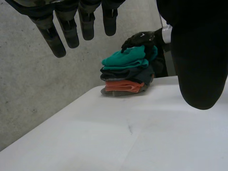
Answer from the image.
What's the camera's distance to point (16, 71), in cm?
Along the camera's viewing axis, point (16, 71) is 63.4 cm out.

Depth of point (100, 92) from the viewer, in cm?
Point (100, 92) lies at roughly 84.6 cm from the camera.

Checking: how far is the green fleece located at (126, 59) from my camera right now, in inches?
Measured from the camera, the green fleece located at (126, 59) is 23.5 in away.

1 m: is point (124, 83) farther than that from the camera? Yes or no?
No

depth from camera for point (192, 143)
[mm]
Seen from the camera, point (192, 143) lies at a depth of 296 mm.

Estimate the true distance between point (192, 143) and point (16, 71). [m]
The actual distance between point (192, 143) and point (16, 71) is close to 0.725 m.

